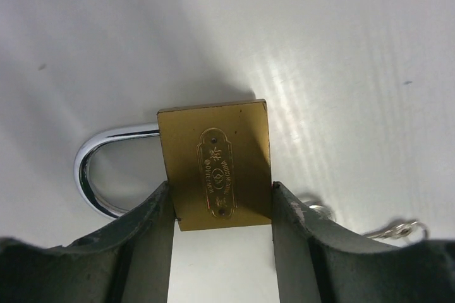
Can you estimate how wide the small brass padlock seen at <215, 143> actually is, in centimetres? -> 5.0 centimetres
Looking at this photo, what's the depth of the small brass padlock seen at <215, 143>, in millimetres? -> 128 millimetres
